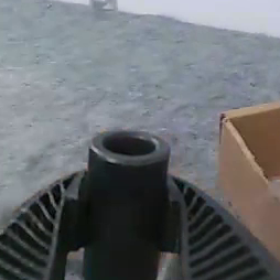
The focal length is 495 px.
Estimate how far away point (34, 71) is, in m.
0.414
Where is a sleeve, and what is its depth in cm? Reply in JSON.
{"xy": [122, 227], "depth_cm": 10.8}
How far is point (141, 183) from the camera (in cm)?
10.6
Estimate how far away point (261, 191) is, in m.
0.202
